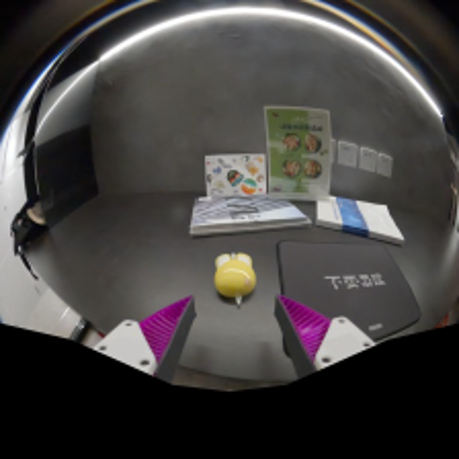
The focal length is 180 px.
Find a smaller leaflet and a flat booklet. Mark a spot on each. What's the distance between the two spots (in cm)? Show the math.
Smaller leaflet: at (234, 175), depth ≈ 61.1 cm
Flat booklet: at (246, 214), depth ≈ 48.0 cm
Gap in the image plane ≈ 15.2 cm
Depth gap = 61.1 - 48.0 = 13.1 cm
Total distance = √(gap in the image plane² + depth gap²) = √(15.2² + 13.1²) = 20.1 cm
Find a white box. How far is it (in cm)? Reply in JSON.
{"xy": [361, 218], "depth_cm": 42.7}
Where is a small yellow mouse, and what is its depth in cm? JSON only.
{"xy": [236, 271], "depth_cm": 24.9}
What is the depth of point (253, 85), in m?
0.477
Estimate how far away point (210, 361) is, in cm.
16.5
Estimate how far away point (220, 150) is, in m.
0.620
